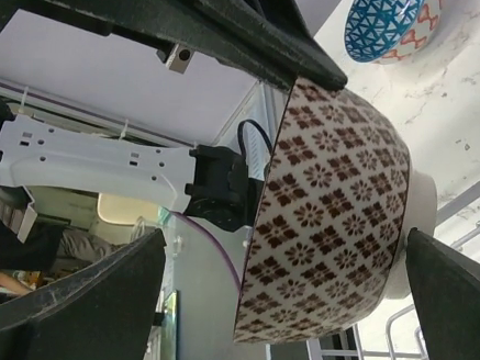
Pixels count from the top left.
The camera's distance to the brown-patterned bowl comes out to 13.1 cm.
The estimate for the length of the brown-patterned bowl is 8.5 cm.
